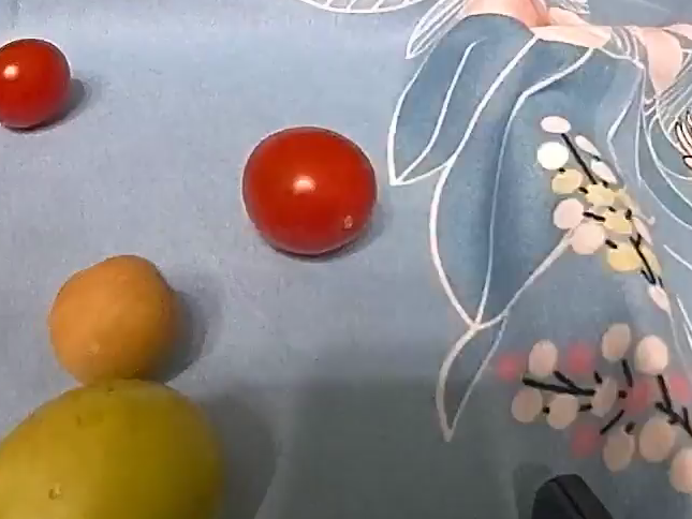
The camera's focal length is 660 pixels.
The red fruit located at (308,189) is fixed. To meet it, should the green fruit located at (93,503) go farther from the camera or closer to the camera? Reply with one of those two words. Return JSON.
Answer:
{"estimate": "farther"}
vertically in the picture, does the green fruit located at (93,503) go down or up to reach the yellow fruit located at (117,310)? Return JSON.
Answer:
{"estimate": "up"}
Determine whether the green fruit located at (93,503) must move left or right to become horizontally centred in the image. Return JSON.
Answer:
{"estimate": "right"}
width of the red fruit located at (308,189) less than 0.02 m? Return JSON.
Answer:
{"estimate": false}
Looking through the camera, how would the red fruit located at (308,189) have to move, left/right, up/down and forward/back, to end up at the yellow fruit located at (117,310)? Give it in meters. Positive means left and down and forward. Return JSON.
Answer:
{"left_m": 0.035, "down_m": 0.027, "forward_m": -0.029}
